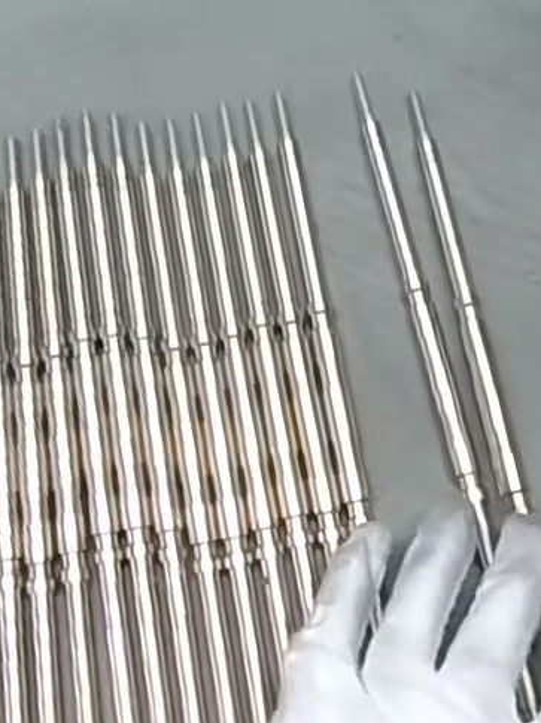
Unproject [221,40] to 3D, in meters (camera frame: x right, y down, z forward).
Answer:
(-0.018, -0.120, 0.382)

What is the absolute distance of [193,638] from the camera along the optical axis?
311 mm

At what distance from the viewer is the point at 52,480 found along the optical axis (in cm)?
32.8

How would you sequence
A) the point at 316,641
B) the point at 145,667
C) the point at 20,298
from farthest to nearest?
the point at 20,298 > the point at 145,667 > the point at 316,641

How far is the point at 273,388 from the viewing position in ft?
1.099

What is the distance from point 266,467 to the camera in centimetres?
32.7

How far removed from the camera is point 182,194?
360mm

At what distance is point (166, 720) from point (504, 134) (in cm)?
23.6

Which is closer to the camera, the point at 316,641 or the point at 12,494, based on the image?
the point at 316,641

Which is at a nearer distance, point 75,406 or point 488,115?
point 75,406

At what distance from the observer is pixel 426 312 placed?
34.3 centimetres

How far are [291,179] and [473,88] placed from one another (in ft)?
0.260

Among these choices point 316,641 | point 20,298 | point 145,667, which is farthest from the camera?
point 20,298

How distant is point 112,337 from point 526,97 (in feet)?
0.579

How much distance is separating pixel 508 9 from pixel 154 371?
0.194 m

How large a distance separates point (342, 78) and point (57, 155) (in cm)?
10.8

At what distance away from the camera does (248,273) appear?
348mm

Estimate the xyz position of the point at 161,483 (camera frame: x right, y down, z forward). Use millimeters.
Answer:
(-35, 40, 326)

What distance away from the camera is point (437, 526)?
302 mm

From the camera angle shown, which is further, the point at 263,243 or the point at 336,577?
the point at 263,243

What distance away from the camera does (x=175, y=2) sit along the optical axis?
15.24 inches

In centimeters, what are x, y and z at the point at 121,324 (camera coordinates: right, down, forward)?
(-5.0, -1.3, 34.5)
